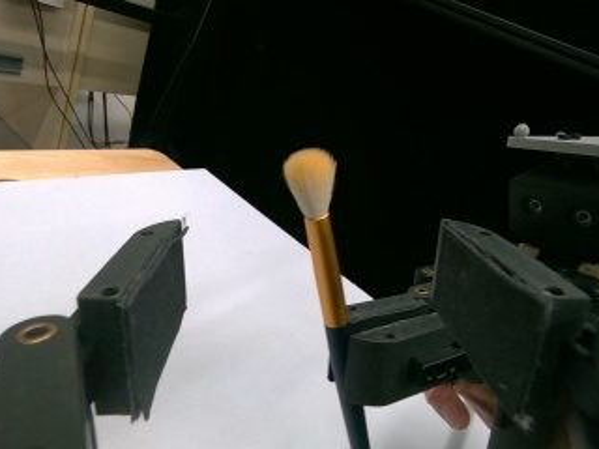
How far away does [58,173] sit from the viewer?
0.445 metres

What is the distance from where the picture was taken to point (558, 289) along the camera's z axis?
0.073 m

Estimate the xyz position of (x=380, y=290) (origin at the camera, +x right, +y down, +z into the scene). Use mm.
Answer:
(236, 195, 1216)

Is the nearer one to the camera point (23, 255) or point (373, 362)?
point (373, 362)

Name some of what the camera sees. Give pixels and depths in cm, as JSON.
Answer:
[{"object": "brush", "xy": [324, 272], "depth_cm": 11.8}]

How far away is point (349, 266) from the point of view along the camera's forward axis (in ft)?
4.209

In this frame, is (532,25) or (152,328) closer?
(152,328)

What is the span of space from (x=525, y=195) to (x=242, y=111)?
1.375 metres

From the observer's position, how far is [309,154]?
0.112m

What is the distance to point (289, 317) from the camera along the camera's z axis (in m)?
0.380

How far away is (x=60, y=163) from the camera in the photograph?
46.5 centimetres

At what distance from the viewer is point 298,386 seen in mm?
312

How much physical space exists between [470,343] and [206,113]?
59.47 inches

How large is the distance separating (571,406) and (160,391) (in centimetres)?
24.1

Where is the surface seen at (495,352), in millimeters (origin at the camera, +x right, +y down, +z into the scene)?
(39, 26, 84)

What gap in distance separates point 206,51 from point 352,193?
2.252 ft

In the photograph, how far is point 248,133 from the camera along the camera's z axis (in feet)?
4.792

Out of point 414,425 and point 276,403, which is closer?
point 276,403
